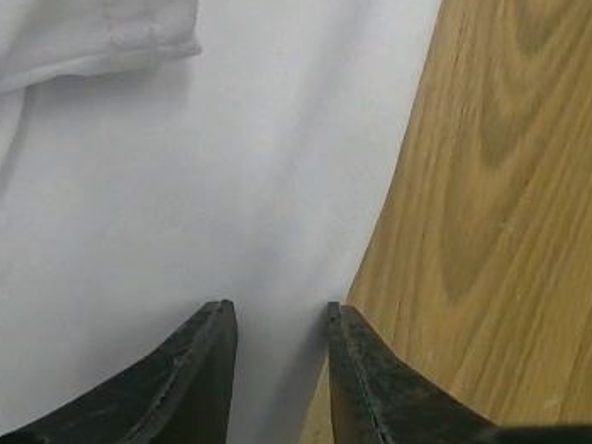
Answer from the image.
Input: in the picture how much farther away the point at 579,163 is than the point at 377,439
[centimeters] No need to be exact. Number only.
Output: 10
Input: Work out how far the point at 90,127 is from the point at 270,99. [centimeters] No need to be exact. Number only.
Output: 4
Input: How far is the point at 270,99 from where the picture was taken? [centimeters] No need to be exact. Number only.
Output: 15
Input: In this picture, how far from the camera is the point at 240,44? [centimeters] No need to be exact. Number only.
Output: 14
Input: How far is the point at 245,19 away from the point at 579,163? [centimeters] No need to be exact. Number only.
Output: 10
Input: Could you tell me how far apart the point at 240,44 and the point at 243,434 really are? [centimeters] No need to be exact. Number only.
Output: 9
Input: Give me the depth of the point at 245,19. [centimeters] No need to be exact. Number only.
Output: 14
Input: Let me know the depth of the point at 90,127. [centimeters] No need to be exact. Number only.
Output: 14
